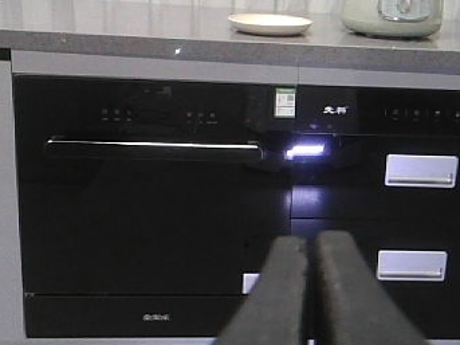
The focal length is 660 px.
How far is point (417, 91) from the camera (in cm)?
144.9
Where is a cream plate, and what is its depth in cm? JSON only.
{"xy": [254, 24], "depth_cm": 145.4}
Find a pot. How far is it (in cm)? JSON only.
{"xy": [382, 6], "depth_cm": 148.5}
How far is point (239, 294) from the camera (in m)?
1.538
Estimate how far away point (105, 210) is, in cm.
144.4
